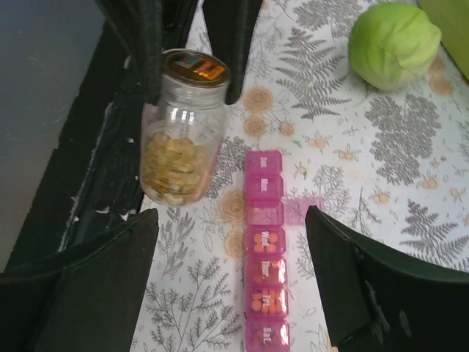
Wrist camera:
(1) For the fingertips, which is closer: the pink pill box seen at [266, 335] or the bottle seen at [183, 130]?
Solution: Nearer: the bottle
(2) Project the fingertip-to-lid seen at [194, 67] vector onto the approach axis: how long is it in meters?
Solution: I'd say 0.058 meters.
(3) Check whether the lid seen at [194, 67] lies right of the TCP.
Solution: No.
